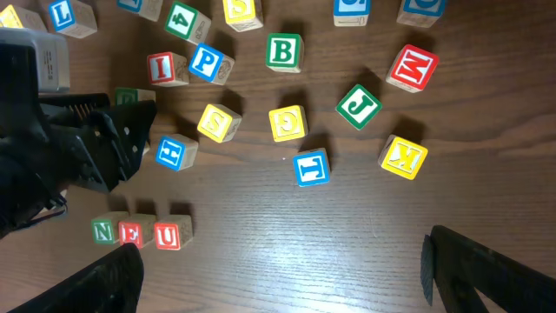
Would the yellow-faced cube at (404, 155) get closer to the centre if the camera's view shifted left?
no
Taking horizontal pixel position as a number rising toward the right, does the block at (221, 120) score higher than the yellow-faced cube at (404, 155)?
no
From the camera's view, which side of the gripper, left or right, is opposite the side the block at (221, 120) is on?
right
